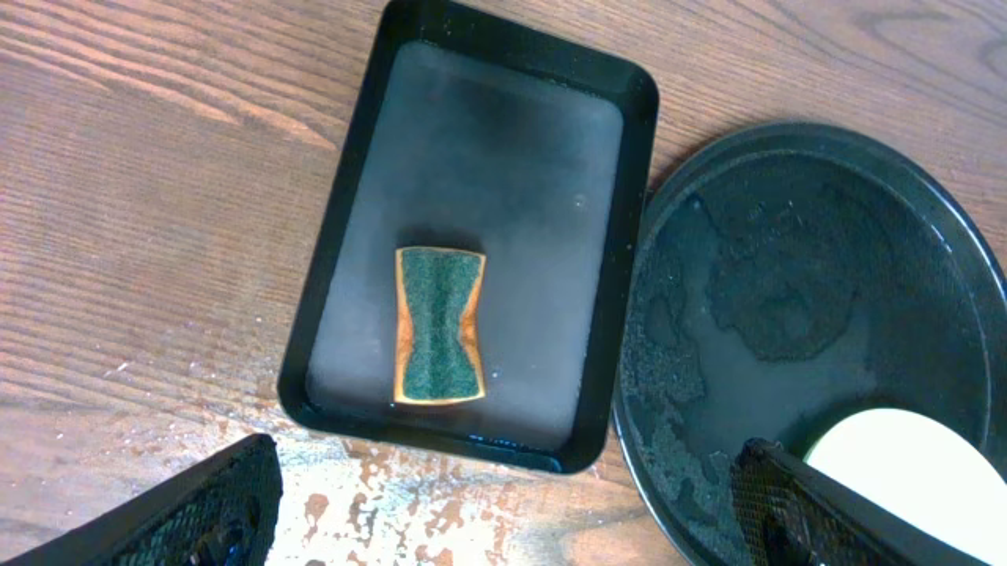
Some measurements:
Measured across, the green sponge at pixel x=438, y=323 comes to 4.9 cm.
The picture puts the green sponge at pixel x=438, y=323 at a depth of 30.2 cm.
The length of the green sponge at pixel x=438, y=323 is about 9.4 cm.
